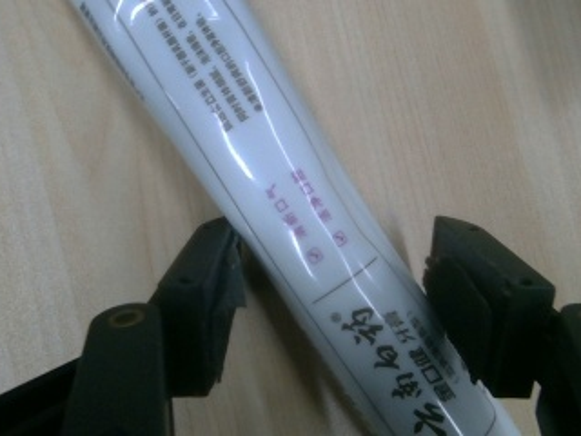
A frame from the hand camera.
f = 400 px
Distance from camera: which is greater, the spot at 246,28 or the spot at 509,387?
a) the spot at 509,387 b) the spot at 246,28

b)

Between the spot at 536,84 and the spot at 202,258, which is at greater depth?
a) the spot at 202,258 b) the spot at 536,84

b)

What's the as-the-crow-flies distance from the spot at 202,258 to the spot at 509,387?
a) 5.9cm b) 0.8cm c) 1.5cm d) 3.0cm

a)

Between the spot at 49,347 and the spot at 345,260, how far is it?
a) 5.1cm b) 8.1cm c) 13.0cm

b)

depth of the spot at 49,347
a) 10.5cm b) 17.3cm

a)

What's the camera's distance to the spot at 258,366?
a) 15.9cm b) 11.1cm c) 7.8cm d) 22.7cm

b)

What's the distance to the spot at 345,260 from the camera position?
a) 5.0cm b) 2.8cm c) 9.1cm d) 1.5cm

c)

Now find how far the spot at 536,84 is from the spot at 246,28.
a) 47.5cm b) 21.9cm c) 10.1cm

c)

